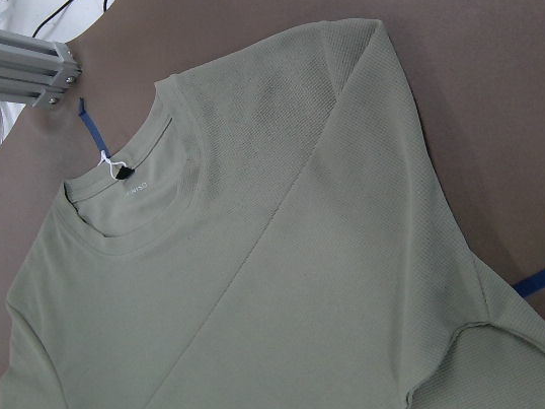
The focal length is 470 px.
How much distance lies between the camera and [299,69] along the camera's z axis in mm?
361

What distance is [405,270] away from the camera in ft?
1.030

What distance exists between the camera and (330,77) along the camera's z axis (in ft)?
1.145

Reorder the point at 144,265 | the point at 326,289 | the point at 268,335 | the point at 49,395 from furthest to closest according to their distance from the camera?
the point at 49,395, the point at 144,265, the point at 268,335, the point at 326,289

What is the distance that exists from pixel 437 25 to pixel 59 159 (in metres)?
0.400

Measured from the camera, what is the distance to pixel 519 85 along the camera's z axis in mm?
287

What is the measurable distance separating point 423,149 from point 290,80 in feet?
0.390

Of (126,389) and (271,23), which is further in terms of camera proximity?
(126,389)

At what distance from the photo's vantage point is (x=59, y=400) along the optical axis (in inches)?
21.02

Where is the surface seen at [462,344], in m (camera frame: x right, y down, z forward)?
(0.128, 0.094, 0.316)

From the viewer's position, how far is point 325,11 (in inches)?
13.69

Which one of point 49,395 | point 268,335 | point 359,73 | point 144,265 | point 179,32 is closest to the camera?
point 359,73

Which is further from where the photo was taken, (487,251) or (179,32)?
(179,32)

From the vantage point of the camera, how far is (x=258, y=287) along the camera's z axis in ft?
1.286

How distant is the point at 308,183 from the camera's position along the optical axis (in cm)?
36.3

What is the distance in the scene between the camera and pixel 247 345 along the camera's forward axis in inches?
15.81

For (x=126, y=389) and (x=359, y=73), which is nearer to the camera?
(x=359, y=73)

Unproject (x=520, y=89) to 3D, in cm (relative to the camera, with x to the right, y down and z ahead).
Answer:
(15.5, -7.2, 28.7)

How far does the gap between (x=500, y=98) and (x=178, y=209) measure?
278 millimetres

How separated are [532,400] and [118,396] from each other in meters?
0.380

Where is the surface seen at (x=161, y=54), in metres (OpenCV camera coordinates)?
(-0.101, -0.137, 0.427)

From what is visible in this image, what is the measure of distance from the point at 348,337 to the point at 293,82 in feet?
0.656

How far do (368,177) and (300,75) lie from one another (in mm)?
96
